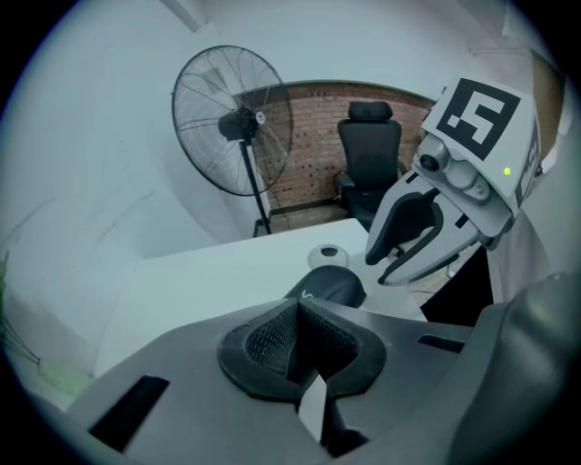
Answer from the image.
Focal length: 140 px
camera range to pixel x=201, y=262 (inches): 9.5
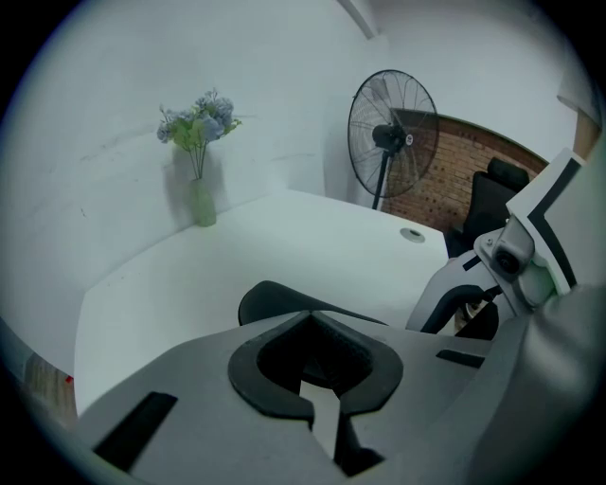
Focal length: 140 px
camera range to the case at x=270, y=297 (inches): 5.2
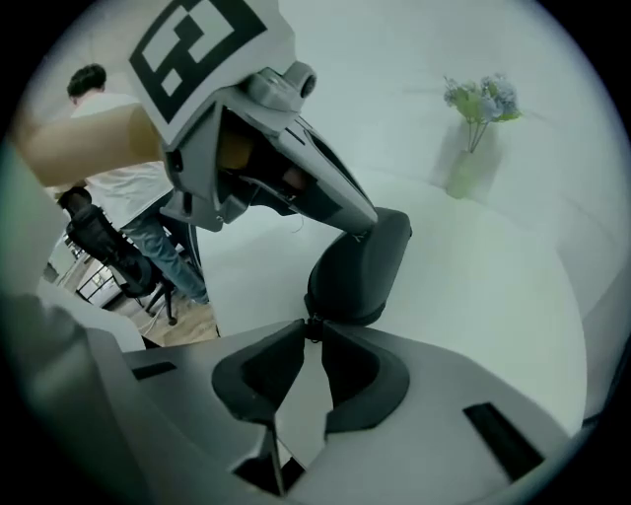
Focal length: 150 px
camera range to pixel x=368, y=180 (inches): 16.6
